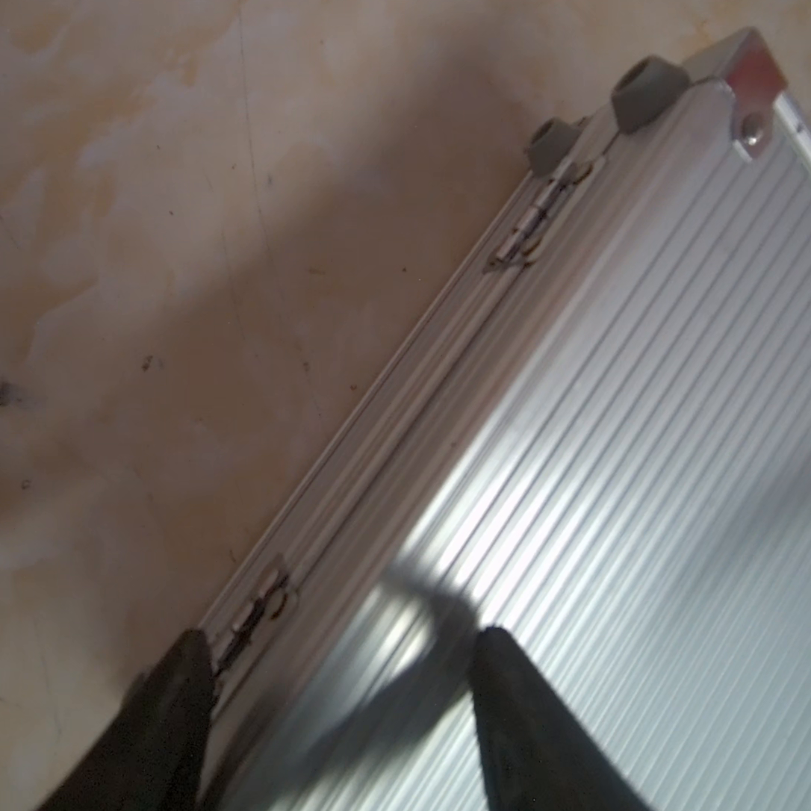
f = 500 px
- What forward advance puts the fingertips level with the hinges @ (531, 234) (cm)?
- The hinges @ (531, 234): 5.4 cm.
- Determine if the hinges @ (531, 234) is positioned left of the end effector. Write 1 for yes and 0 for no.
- 0
